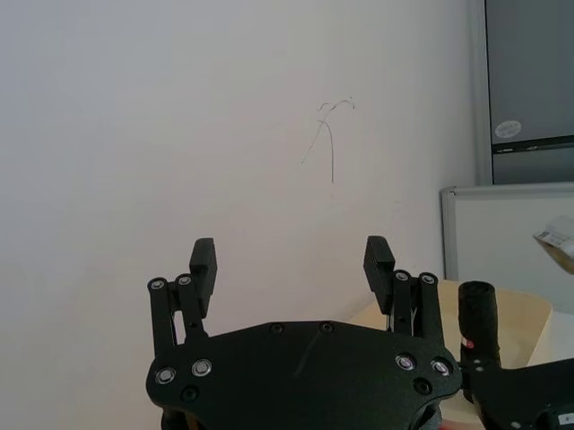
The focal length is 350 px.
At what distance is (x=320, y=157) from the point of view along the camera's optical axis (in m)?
0.599

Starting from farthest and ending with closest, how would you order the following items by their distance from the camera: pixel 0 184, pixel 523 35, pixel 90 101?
1. pixel 523 35
2. pixel 90 101
3. pixel 0 184

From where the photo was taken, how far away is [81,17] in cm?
33.6

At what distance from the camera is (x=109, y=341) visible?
371mm

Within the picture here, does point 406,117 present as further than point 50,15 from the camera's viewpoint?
Yes

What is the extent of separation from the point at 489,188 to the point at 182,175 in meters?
0.770

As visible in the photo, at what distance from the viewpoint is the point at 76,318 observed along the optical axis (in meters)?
0.348

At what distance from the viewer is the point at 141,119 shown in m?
0.383

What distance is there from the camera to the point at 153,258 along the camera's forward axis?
0.403m

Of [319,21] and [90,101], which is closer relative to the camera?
[90,101]

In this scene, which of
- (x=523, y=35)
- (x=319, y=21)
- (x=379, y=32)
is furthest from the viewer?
(x=523, y=35)

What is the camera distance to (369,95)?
2.253ft

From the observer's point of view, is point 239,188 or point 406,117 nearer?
point 239,188

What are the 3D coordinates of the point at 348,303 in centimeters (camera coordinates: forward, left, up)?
(68.1, -11.6, -18.1)

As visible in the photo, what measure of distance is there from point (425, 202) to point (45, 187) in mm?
800

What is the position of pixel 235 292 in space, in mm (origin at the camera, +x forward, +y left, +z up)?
(489, 73, -115)

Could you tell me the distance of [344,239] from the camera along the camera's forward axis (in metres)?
0.662

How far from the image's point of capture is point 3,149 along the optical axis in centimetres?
30.3

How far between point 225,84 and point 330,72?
22.3cm

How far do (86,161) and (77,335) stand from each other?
17.4cm

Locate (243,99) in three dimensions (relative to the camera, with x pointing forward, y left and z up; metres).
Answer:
(0.478, 0.061, 0.149)

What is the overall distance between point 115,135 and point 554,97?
1.127 meters

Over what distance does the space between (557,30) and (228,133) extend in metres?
1.007
